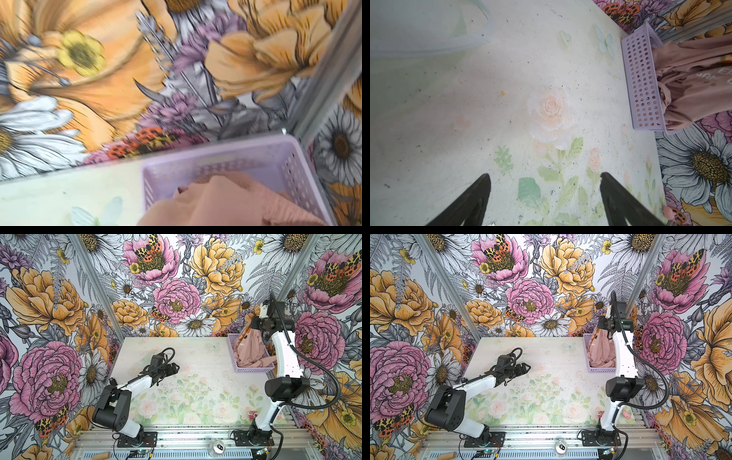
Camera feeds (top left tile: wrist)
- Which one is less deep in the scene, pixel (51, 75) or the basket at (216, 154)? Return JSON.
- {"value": "pixel (51, 75)"}
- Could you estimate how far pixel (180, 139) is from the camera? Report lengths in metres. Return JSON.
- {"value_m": 0.522}
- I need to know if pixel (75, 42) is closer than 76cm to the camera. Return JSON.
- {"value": true}
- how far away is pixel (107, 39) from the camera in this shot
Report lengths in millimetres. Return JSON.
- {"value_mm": 322}
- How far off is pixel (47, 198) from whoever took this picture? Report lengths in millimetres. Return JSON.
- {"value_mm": 476}
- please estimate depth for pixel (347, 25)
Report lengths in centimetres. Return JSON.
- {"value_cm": 36.2}
